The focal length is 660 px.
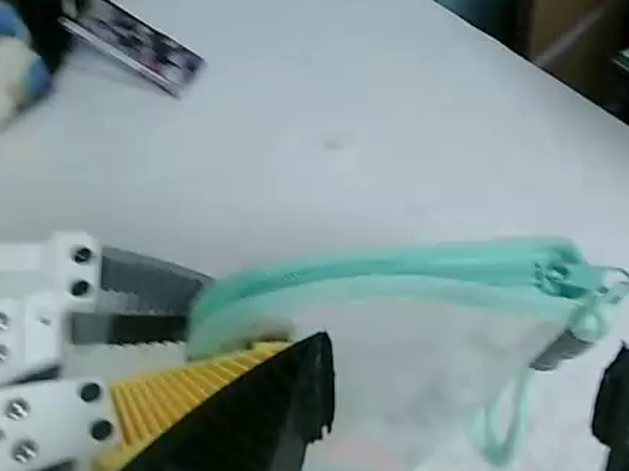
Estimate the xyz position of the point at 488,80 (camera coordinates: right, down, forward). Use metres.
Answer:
(0.150, -0.134, 0.564)

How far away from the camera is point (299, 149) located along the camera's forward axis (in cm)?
52.1

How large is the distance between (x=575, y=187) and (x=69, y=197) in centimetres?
37.2

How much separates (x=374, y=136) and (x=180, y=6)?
0.23 m

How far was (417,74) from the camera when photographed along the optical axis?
0.57 meters

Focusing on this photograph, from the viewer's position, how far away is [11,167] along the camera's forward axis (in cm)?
51.0

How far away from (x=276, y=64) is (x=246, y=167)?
118 mm

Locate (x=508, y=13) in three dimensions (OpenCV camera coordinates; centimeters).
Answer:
(37.1, -42.4, 124.7)

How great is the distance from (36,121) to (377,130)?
0.857 feet

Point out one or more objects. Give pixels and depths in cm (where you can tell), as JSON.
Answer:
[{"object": "flat dark strip", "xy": [133, 40], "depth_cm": 55.2}, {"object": "pouch", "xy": [414, 333]}]

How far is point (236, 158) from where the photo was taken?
515mm

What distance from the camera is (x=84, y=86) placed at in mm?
559

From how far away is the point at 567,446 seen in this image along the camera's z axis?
37.7 cm

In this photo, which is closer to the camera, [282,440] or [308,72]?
[282,440]

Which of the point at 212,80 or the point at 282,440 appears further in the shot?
the point at 212,80

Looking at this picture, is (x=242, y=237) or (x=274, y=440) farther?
(x=242, y=237)

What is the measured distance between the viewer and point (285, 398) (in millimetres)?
113

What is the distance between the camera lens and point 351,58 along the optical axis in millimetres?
582
